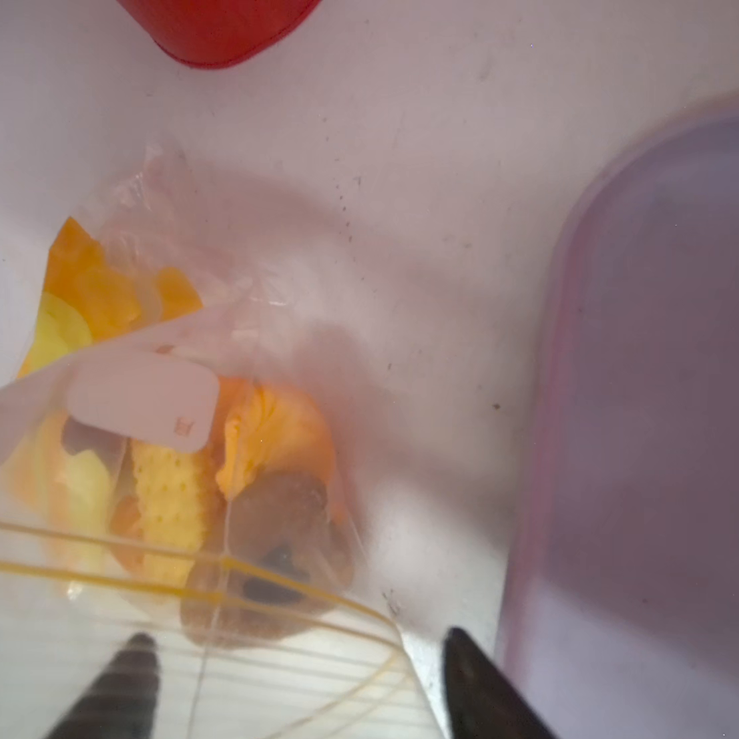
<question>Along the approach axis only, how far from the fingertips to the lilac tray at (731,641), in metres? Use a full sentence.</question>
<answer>Along where the gripper points, the separation between its tips and the lilac tray at (731,641) is 0.015 m.</answer>
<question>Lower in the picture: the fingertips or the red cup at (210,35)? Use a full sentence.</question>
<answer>The fingertips are lower in the picture.</answer>
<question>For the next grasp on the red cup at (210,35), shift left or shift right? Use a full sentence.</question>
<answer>Relative to the end effector, the red cup at (210,35) falls on the left.</answer>
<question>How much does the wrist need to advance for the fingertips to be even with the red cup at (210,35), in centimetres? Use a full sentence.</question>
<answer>The red cup at (210,35) lies ahead of the gripper tips, along the gripper axis, by 14.5 cm.</answer>
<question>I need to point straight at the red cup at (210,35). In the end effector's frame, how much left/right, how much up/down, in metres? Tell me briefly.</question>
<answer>Move the gripper 0.038 m left and 0.127 m up.</answer>
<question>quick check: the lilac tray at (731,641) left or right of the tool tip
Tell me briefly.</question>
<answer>The lilac tray at (731,641) lies to the gripper's right.</answer>
